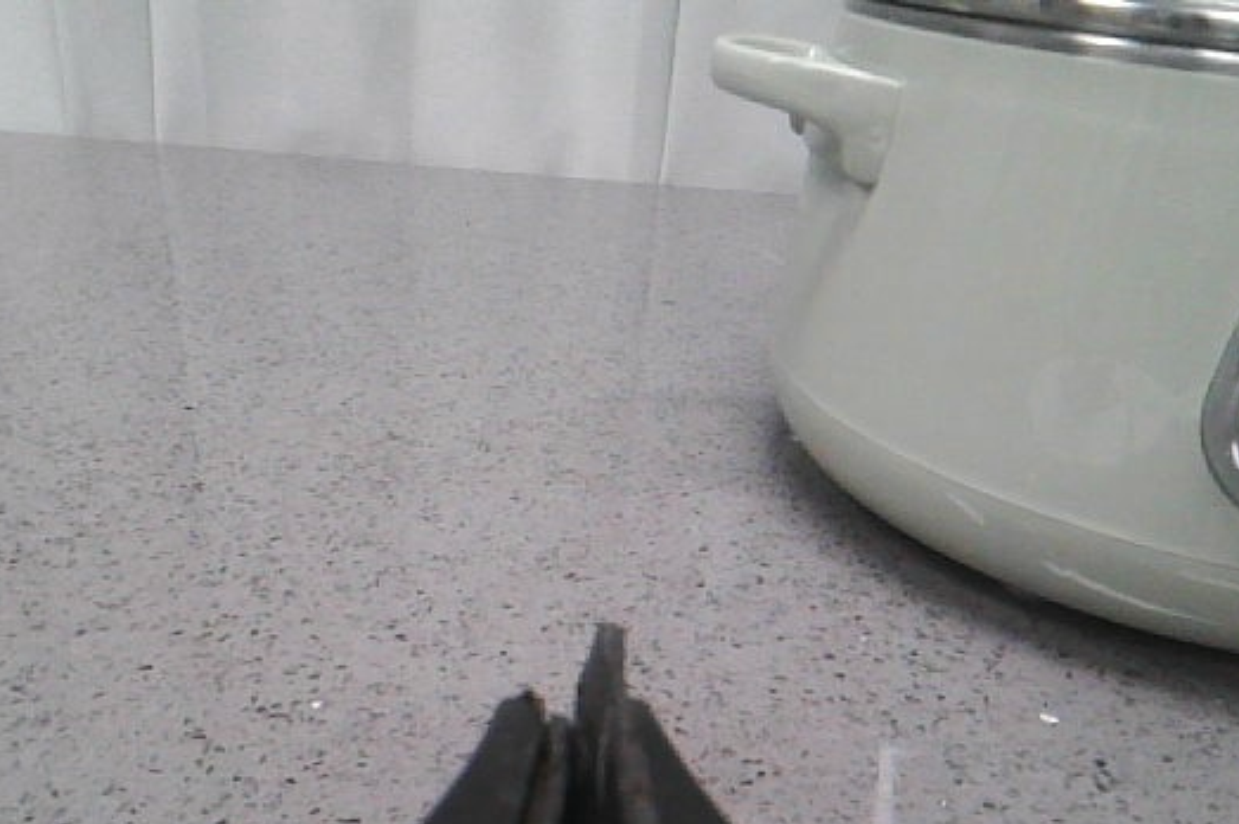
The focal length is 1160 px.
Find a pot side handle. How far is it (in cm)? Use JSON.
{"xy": [792, 76], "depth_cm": 28.2}
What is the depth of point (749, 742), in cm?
24.2
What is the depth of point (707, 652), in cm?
27.2
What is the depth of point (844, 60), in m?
0.307
